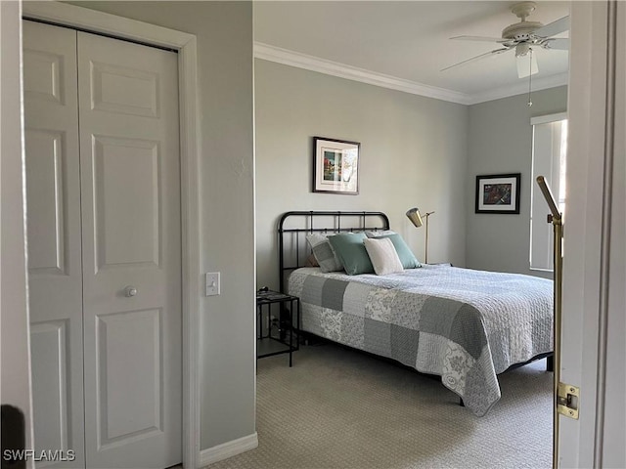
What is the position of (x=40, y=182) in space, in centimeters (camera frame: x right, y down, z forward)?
(-117, -22, 190)

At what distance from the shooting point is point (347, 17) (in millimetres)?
3561

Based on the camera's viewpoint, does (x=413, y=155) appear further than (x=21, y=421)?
Yes

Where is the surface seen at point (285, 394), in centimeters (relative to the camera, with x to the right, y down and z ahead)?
(-21, 118, 328)

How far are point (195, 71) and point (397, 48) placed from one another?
2669 millimetres

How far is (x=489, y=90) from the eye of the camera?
5793mm

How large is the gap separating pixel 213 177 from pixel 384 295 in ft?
5.77

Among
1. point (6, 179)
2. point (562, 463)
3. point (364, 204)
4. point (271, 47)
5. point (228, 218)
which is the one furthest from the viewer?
point (364, 204)

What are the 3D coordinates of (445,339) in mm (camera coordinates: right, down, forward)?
(880, 698, 2941)

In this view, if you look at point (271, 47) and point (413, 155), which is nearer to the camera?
point (271, 47)

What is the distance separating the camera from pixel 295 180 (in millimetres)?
4641

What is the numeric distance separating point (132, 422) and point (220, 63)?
1.87 metres

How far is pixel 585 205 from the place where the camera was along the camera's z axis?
80 cm

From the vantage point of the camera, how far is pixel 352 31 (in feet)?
12.7

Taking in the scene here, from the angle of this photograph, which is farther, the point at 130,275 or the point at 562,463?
the point at 130,275

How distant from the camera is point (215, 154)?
233 centimetres

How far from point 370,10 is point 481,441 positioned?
312 centimetres

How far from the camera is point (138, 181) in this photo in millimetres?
2148

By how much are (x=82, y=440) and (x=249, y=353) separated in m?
0.89

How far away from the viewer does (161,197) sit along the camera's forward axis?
222cm

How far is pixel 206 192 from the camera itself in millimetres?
2305

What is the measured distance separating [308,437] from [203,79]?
2.11m

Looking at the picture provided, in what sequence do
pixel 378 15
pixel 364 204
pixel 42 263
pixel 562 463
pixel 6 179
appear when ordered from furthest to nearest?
pixel 364 204
pixel 378 15
pixel 42 263
pixel 562 463
pixel 6 179
